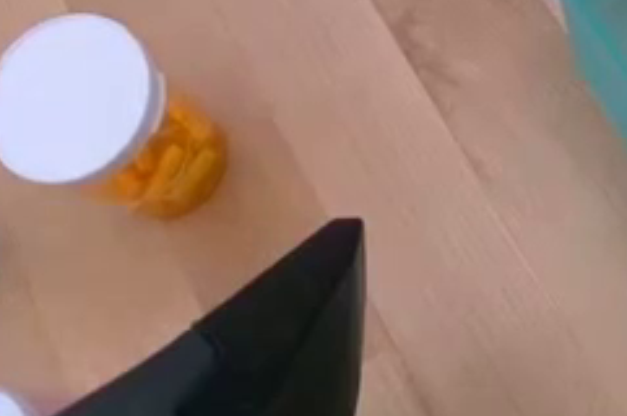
Question: What gripper opening do I need for the white cap seen at (74, 94)?
a) 0.025 m
b) 0.042 m
Answer: b) 0.042 m

